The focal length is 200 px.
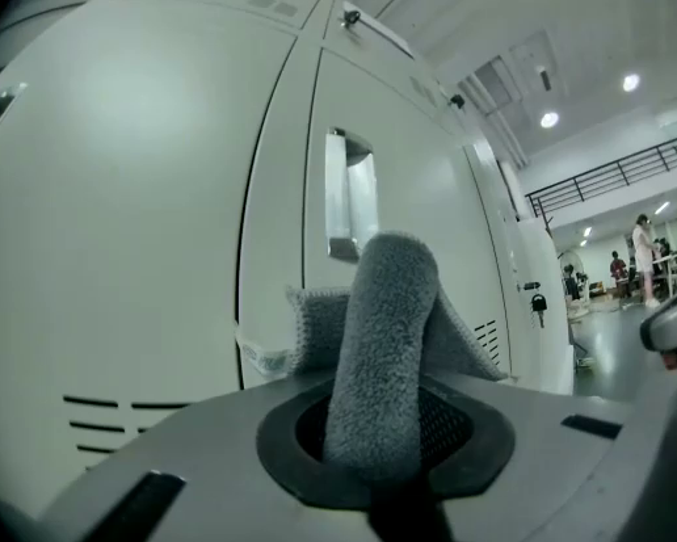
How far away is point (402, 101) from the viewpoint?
207 millimetres

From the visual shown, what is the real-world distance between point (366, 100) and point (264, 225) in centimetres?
17.8

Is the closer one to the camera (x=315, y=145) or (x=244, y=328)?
(x=244, y=328)

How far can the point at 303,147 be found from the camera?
11.7 cm

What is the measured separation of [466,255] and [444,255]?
0.050 m

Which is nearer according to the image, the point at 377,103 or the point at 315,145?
the point at 315,145

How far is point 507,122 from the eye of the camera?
278.5 centimetres

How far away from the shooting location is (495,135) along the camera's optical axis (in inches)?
123.02

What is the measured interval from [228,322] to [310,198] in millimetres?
77

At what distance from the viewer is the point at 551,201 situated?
3150 millimetres

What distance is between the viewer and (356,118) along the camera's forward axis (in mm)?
149

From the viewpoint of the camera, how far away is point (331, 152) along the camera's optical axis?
0.417 ft

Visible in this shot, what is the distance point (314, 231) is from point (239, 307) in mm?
55

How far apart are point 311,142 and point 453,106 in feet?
1.625

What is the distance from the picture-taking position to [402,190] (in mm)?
157

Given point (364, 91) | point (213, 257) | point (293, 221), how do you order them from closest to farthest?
point (213, 257)
point (293, 221)
point (364, 91)

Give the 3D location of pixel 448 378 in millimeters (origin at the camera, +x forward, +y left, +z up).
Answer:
(73, -47, -49)

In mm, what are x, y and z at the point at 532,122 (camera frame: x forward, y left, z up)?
(2504, -4218, 3463)

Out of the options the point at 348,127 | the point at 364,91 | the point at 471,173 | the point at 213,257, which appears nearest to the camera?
the point at 213,257

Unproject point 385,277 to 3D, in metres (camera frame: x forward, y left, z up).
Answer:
(0.079, -0.019, -0.003)

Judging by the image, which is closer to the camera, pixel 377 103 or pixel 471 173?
pixel 377 103

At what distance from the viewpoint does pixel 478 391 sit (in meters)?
0.058

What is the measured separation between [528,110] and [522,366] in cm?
556.4
